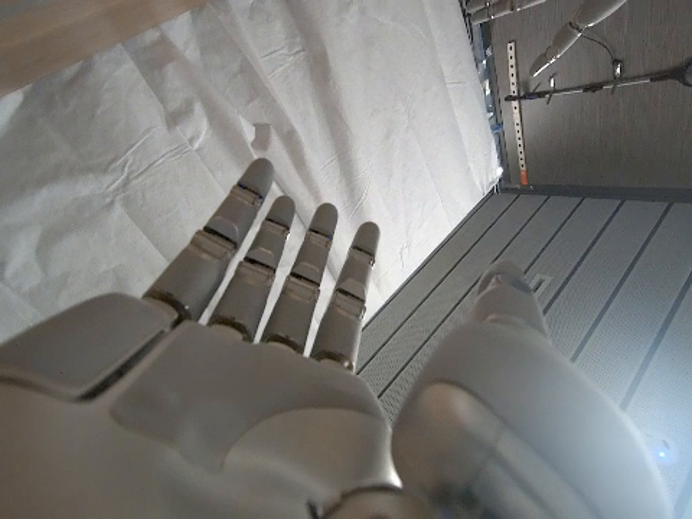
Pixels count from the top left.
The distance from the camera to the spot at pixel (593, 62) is 175 centimeters.
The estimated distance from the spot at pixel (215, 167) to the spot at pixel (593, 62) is 202 centimeters.
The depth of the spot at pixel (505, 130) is 222 centimeters.
